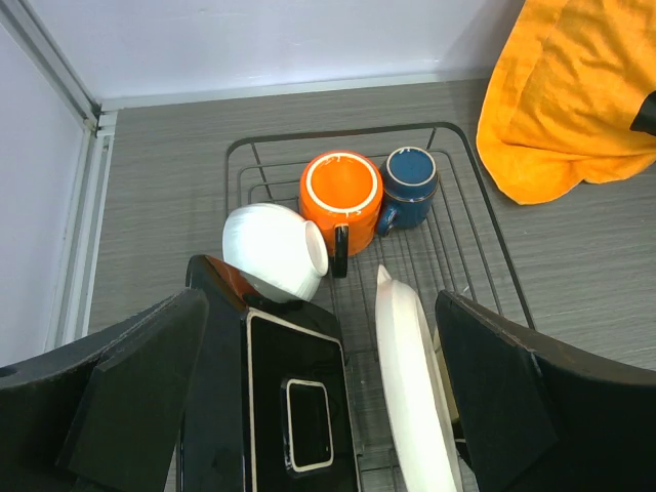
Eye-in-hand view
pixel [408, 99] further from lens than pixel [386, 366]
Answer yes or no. Yes.
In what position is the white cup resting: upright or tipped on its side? Tipped on its side
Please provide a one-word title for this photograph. Dishes
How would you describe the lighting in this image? Bright and fairly even
